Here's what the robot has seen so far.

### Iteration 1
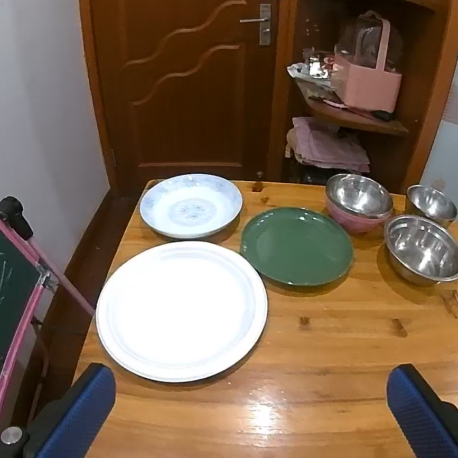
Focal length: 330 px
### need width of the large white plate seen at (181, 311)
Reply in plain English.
Something like 231 millimeters.

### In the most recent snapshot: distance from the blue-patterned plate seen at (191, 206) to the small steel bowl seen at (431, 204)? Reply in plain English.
470 millimeters


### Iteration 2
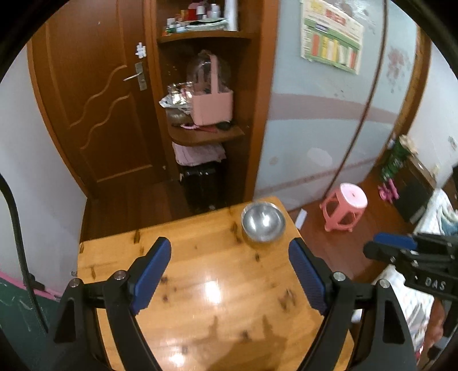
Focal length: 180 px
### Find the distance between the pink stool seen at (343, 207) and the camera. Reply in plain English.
That's 1036 millimeters.

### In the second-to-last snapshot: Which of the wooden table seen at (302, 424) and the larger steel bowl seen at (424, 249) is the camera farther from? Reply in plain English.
The larger steel bowl, I'd say.

